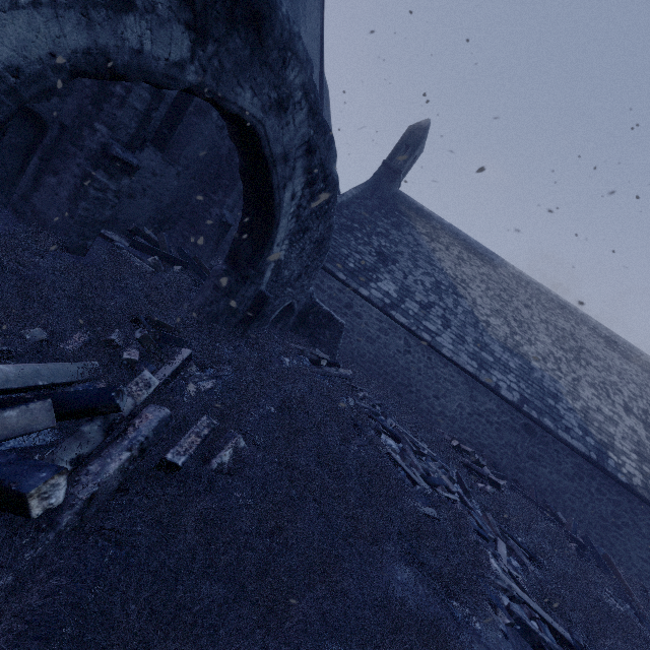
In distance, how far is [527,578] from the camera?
6.06 m

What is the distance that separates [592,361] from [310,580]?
710 inches

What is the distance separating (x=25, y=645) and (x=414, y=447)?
912 cm

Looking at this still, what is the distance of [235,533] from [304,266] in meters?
6.77

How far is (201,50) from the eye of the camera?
3211mm

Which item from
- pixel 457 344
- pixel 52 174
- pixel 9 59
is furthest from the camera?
pixel 457 344

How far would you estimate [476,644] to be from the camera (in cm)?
406

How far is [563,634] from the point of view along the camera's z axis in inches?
205

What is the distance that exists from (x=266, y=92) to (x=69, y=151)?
14.7 feet

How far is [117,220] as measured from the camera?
340 inches

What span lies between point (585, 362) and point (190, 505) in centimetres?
1822

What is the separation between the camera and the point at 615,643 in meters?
5.79

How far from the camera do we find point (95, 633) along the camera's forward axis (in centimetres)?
184

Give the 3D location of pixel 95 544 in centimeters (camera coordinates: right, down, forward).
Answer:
(-162, 156, 230)

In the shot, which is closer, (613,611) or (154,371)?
(154,371)

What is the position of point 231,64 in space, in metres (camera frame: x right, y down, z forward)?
(-1.02, -2.84, 3.54)

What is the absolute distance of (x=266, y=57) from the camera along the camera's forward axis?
382cm

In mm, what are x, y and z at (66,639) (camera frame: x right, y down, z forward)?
(-1383, 1682, 1739)

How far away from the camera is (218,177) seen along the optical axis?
10109 mm

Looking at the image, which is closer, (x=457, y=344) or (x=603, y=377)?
(x=457, y=344)

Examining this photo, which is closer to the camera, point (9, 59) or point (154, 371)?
point (9, 59)

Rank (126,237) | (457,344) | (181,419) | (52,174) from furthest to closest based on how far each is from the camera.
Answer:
(457,344), (126,237), (52,174), (181,419)

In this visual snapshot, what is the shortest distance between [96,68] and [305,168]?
359 centimetres
